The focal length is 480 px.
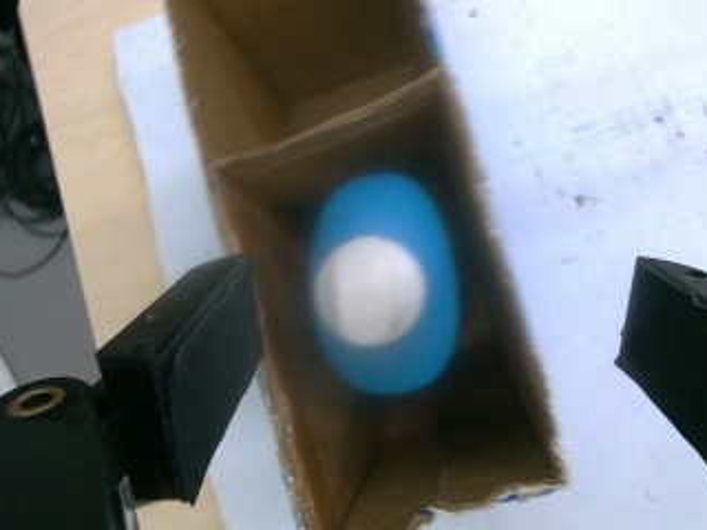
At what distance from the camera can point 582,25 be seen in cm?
32.0

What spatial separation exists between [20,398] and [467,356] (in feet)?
0.913

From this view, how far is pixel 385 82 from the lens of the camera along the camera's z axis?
0.342m

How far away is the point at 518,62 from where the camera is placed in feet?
1.075

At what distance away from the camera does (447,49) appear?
1.115 feet

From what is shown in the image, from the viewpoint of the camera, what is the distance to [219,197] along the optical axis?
0.606 feet

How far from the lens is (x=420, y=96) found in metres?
0.178

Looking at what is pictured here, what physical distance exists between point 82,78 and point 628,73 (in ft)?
1.409

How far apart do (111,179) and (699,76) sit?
1.461 feet

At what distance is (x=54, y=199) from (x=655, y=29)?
47.73 inches

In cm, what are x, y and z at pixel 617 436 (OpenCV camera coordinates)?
(17.0, 11.1, 29.5)

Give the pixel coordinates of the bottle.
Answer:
(383, 290)

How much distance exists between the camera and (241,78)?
26.4 centimetres

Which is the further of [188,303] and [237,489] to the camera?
[237,489]

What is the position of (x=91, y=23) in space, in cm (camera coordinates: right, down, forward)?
(-22.0, -20.4, 42.2)

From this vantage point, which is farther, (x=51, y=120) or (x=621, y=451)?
(x=51, y=120)

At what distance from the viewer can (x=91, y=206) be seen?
1.352 ft

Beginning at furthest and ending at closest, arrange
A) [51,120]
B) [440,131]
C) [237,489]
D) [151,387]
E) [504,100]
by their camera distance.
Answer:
[51,120], [237,489], [504,100], [440,131], [151,387]
